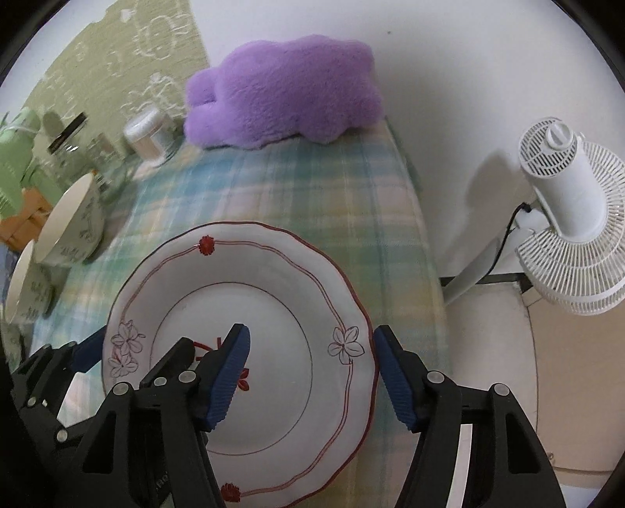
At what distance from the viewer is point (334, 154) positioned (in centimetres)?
21.9

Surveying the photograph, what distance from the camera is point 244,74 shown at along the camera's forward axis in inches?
6.83

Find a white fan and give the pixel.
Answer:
[566, 215]

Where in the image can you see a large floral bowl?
(70,227)

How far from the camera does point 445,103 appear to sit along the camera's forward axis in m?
0.248

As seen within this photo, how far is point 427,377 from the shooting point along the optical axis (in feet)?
0.230

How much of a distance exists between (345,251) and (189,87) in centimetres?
27.3

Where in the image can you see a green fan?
[16,156]

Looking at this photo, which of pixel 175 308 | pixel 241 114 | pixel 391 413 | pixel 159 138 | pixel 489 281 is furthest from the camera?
pixel 489 281

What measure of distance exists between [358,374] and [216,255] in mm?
109

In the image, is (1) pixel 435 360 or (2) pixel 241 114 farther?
(2) pixel 241 114

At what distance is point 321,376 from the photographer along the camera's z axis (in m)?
0.114

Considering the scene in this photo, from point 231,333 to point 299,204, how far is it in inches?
4.97

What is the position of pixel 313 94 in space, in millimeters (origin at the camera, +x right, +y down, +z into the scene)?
(2, -163, 185)

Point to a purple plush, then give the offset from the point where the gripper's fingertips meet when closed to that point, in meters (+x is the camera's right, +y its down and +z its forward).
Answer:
[281, 90], offset (-0.028, -0.203, 0.052)

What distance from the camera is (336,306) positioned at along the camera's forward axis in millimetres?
119

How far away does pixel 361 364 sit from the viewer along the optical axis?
0.334 ft

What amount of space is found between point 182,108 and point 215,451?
0.402 metres

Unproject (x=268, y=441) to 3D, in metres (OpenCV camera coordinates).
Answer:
(-0.023, 0.095, 0.105)

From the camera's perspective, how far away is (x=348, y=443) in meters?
0.084

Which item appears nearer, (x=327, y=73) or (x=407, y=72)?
(x=327, y=73)
